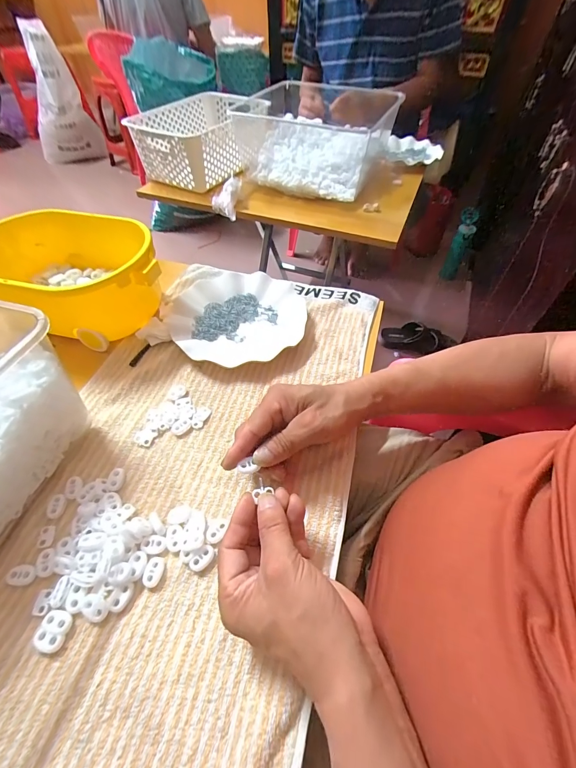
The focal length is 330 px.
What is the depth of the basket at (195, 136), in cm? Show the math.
Opposite edges: (146, 179), (252, 99)
Physical size ≈ 31.5 cm
Apparent size = √((252 − 146)² + (179 − 99)²) = 133 px
Depth = focal length × physical size / apparent size = 330 × 31.5 / 133 = 78.2 cm
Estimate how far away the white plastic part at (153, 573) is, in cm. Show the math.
Opposite edges: (160, 557), (147, 588)
Physical size ≈ 2.9 cm
Apparent size = √((160 − 147)² + (588 − 557)²) = 34 px
Depth = focal length × physical size / apparent size = 330 × 2.9 / 34 = 28.1 cm
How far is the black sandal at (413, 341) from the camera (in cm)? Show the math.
Opposite edges: (380, 336), (457, 343)
Physical size ≈ 26.4 cm
Apparent size = √((457 − 380)² + (343 − 336)²) = 77 px
Depth = focal length × physical size / apparent size = 330 × 26.4 / 77 = 113.1 cm
